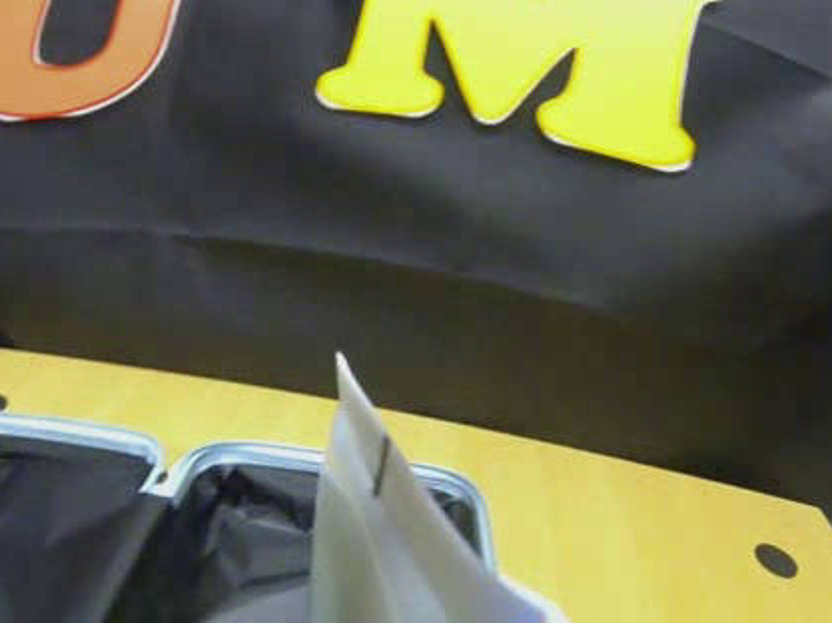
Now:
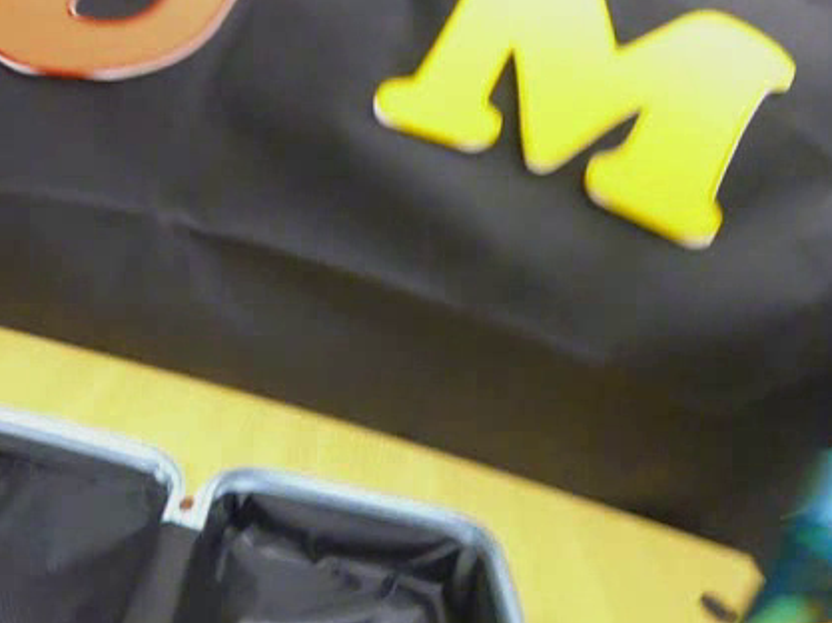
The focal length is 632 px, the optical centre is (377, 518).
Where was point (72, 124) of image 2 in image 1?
[60, 160]
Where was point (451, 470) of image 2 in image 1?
[472, 439]
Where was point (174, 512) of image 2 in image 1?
[151, 485]
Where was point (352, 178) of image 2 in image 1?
[316, 165]
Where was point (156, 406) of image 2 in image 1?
[176, 405]
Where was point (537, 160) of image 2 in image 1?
[486, 115]
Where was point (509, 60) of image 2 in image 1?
[432, 27]
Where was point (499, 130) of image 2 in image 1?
[441, 94]
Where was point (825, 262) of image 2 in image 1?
[818, 171]
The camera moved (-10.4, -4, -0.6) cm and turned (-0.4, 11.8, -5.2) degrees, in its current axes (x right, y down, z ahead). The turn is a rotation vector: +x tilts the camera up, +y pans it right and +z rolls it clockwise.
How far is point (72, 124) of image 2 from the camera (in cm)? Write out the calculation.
Match in image 1: (60, 160)
Lens distortion: too large to triangulate
Depth ≈ 43.9 cm
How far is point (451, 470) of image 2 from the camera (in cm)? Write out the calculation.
Match in image 1: (472, 439)
Lens distortion: too large to triangulate
Depth ≈ 67.4 cm
